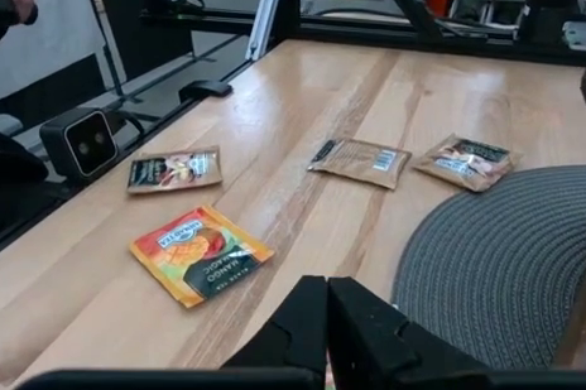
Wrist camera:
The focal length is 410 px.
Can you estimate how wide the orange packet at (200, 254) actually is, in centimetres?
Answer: 6.4 cm.
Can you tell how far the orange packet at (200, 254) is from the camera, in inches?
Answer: 10.4 in.
